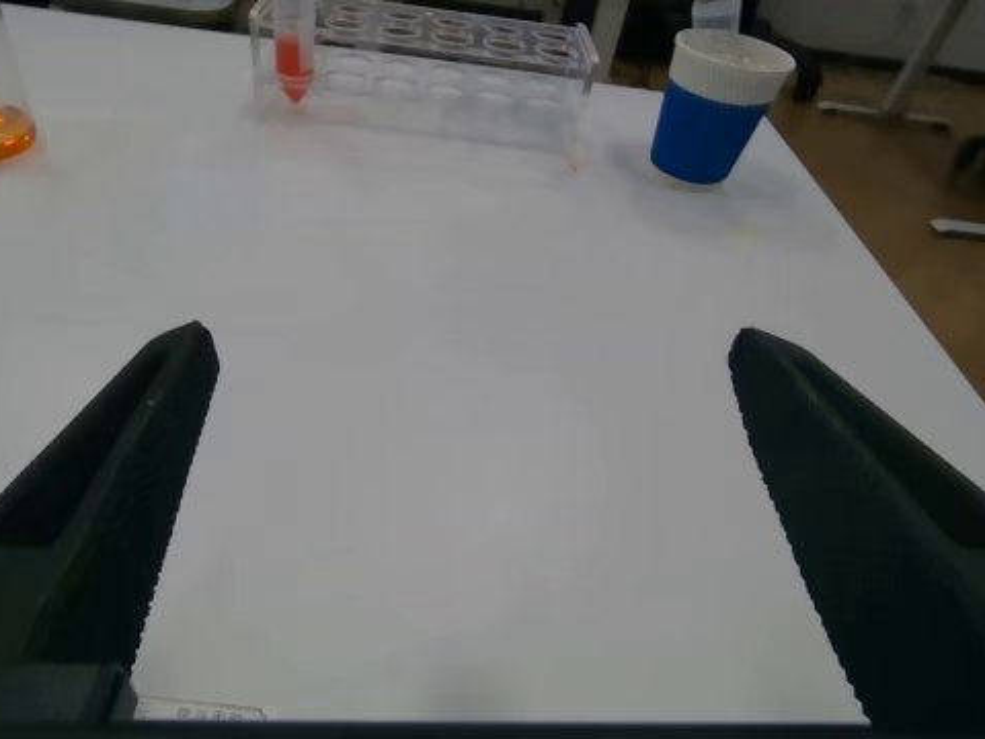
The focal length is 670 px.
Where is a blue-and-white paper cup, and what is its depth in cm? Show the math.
Location: (731, 70)
Edges: (665, 98), (759, 118)
Apparent size = sqrt((759 - 665)^2 + (118 - 98)^2) = 96 px
Real size ≈ 6.3 cm
Depth = focal length * real size / apparent size = 670 * 6.3 / 96 = 44.0 cm
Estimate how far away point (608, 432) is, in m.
0.306
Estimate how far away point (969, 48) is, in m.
3.228
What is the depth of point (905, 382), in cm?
35.1
